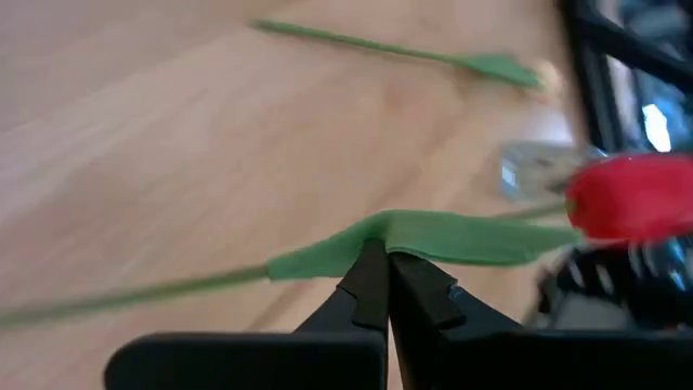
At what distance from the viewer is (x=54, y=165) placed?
0.149 m

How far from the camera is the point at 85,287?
156 mm

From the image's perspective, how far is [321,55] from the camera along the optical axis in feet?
0.744

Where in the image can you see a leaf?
(428, 232)

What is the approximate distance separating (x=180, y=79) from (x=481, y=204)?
0.276m

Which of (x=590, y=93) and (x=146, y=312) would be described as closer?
(x=146, y=312)

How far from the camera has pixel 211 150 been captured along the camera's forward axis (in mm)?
188

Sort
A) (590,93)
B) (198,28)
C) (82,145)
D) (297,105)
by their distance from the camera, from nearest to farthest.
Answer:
(82,145)
(198,28)
(297,105)
(590,93)

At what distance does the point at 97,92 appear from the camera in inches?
6.17

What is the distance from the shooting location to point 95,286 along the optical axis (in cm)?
15.8

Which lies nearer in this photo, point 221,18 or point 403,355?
point 403,355

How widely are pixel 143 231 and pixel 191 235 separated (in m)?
0.022

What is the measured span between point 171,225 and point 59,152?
5.6cm

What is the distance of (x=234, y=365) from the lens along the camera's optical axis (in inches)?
1.40

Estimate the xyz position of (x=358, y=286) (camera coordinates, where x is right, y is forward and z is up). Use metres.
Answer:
(0.002, 0.073, -0.018)

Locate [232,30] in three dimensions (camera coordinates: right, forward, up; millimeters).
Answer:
(-65, 192, 92)

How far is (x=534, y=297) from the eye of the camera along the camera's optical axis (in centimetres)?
41.1

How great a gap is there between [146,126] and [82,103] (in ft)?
0.085
